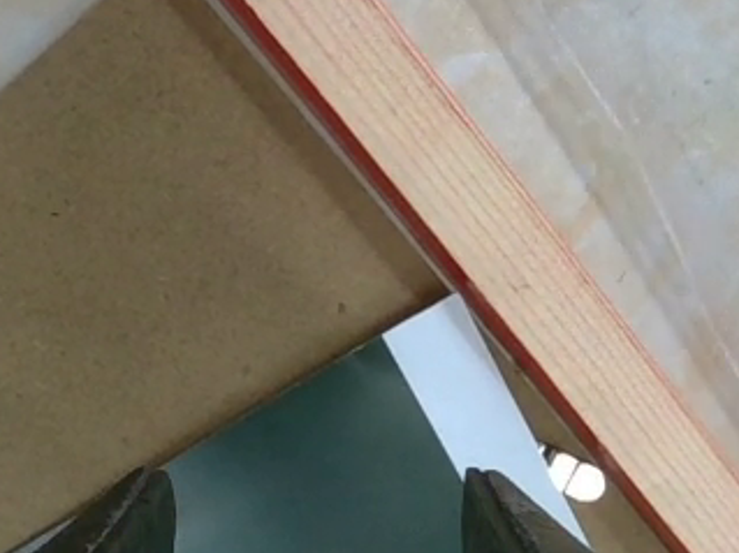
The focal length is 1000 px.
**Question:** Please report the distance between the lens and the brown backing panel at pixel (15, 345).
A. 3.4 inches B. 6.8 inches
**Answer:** B

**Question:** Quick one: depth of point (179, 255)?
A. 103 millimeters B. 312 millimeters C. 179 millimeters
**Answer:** C

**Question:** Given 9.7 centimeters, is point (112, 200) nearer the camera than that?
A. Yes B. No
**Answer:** B

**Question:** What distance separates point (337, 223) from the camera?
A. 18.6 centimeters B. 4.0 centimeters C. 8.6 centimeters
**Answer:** A

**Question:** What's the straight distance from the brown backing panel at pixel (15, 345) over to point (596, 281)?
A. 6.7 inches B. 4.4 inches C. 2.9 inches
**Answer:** B

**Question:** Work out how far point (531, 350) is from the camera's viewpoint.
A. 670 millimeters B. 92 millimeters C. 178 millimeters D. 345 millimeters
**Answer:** C

